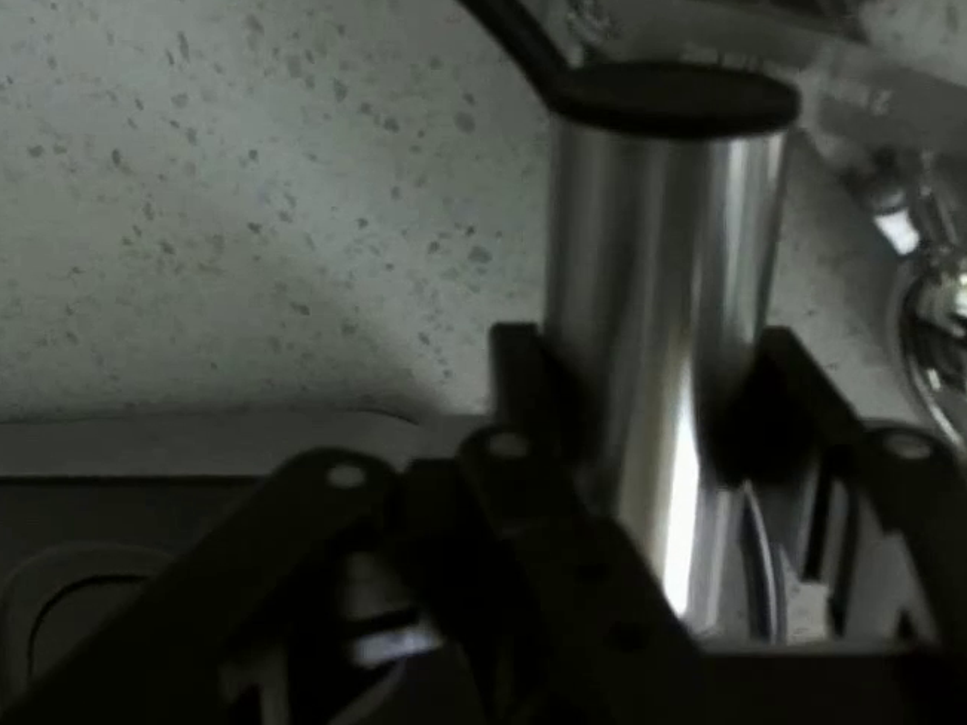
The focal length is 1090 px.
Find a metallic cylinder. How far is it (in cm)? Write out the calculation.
Pixel: (664, 201)
Endpoints: (545, 333), (751, 357)
Apparent size = sqrt((751 - 545)**2 + (357 - 333)**2) = 207 px
True size ~ 2.7 cm
Depth = focal length * true size / apparent size = 1090 * 2.7 / 207 = 14.2 cm
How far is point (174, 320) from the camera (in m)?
0.256
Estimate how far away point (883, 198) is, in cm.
17.1
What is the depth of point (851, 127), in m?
0.164
